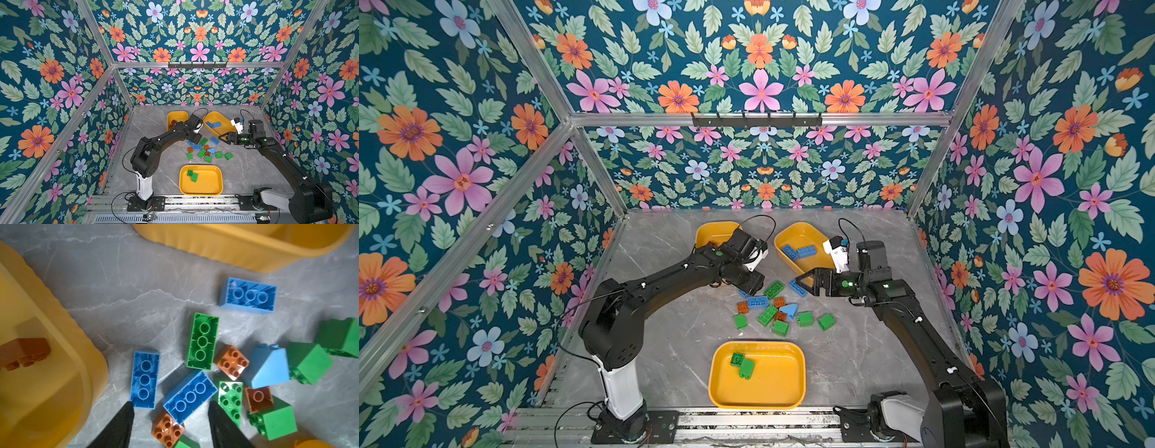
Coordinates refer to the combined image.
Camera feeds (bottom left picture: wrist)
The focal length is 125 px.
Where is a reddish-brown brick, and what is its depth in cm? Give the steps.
Position in the image: (167, 430)
Edges: (154, 420), (178, 438)
Size in the image = √((178 - 154)² + (438 - 420)²) = 30 px
Physical size ≈ 3.7 cm
Depth = focal length · physical size / size in the image = 125 · 3.7 / 30 = 15.4 cm
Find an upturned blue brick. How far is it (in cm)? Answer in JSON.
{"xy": [191, 396], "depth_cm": 16.3}
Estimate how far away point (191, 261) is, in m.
0.174
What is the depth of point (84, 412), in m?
0.107
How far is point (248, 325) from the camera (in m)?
0.182
